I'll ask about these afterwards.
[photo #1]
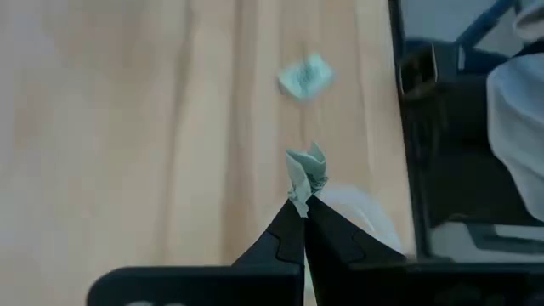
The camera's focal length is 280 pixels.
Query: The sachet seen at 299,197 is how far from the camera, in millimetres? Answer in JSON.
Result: {"estimate_mm": 102}
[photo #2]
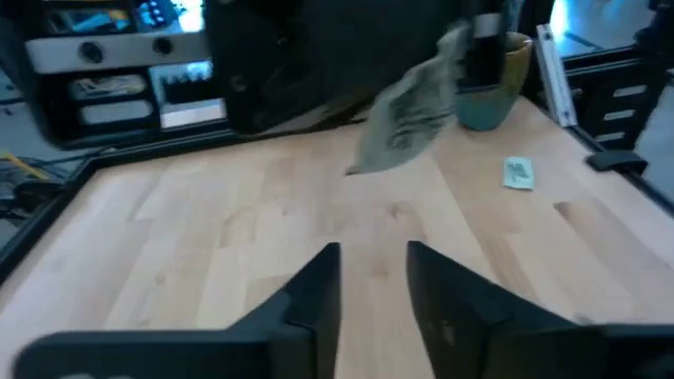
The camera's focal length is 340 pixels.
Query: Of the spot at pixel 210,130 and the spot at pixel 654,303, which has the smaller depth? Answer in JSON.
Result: {"estimate": "spot at pixel 654,303"}
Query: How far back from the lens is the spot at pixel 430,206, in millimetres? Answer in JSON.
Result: {"estimate_mm": 382}
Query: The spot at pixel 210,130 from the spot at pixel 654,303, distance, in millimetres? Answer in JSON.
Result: {"estimate_mm": 597}
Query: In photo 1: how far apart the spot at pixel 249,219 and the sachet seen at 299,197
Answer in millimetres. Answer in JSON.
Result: {"estimate_mm": 132}
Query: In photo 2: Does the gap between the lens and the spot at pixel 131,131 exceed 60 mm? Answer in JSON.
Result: {"estimate": true}
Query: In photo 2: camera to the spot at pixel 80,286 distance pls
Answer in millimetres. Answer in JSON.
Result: {"estimate_mm": 366}
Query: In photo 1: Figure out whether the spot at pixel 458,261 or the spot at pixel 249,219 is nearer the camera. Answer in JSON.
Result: {"estimate": "spot at pixel 249,219"}
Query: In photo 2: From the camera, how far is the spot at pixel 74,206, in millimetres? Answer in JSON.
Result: {"estimate_mm": 488}
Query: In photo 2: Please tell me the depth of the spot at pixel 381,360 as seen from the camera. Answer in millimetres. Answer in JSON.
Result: {"estimate_mm": 260}
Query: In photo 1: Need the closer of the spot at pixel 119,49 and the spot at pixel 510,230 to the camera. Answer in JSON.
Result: {"estimate": "spot at pixel 119,49"}
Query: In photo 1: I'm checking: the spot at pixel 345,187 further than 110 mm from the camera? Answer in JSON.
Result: {"estimate": true}
